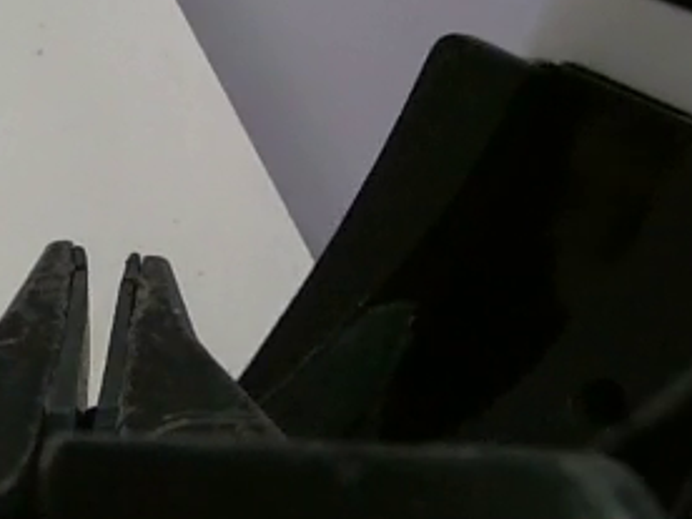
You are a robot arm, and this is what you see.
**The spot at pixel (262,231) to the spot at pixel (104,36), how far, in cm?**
18.7 centimetres.

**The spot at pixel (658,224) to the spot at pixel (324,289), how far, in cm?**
5.6 centimetres.

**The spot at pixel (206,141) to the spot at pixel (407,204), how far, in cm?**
53.0 centimetres.

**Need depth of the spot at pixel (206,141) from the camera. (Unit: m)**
0.697 metres.

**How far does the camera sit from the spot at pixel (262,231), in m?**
0.725 metres.

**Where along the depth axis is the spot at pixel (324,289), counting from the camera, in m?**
0.183 metres.

